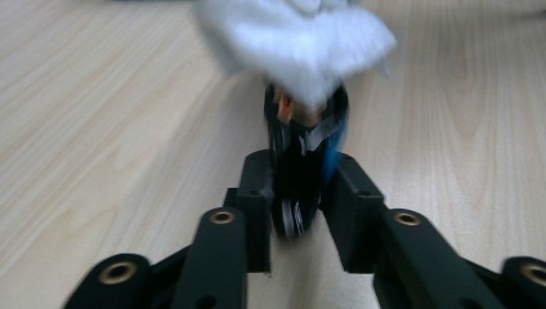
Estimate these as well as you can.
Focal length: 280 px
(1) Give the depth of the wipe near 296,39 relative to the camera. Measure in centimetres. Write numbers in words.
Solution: Seven centimetres
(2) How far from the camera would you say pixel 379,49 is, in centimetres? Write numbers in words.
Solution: Eight centimetres
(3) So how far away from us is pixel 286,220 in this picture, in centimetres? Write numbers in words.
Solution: Nine centimetres
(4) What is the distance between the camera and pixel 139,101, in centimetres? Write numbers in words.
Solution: Eighteen centimetres
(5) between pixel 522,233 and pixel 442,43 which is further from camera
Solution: Pixel 442,43
